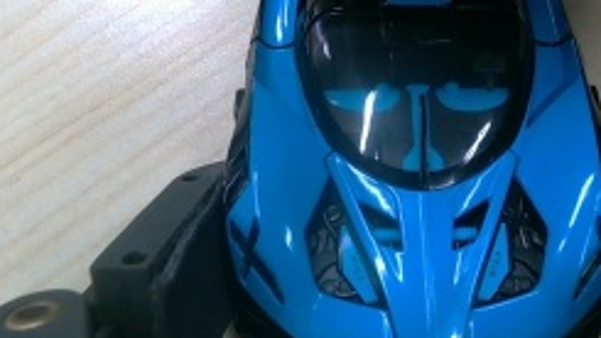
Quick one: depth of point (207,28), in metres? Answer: 0.142 m.
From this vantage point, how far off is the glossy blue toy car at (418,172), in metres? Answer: 0.077 m.
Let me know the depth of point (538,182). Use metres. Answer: 0.075 m.
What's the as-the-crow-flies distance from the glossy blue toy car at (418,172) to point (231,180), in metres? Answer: 0.029 m.
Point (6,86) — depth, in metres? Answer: 0.138 m.
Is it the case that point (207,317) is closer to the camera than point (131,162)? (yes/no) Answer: Yes.
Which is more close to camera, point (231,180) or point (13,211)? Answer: Point (231,180).
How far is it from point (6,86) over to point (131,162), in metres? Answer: 0.041 m.
